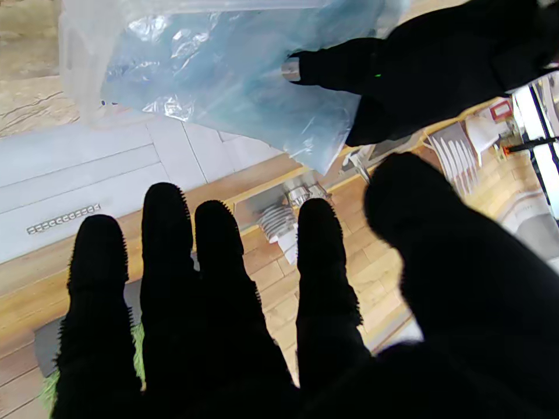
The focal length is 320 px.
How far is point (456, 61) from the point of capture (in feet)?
0.565

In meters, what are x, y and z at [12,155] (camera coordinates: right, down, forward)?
(-0.290, -0.059, 0.312)

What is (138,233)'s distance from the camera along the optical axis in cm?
38.7

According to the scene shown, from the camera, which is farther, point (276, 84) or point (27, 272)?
point (27, 272)

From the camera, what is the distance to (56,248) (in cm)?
33.4

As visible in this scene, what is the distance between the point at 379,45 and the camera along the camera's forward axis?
17.3 cm

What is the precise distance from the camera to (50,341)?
0.315 metres

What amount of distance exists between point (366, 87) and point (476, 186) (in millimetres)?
727

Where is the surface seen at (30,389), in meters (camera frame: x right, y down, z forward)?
(-0.256, 0.186, 0.297)

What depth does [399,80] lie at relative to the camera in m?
0.173

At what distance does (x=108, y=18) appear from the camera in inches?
4.70

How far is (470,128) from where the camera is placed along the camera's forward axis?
2.703ft

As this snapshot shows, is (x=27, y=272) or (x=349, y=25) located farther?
(x=27, y=272)

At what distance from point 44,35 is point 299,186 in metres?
0.393

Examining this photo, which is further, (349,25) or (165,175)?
(165,175)

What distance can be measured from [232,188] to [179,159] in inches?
3.47

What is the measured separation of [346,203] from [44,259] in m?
0.451

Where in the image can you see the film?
(232, 76)
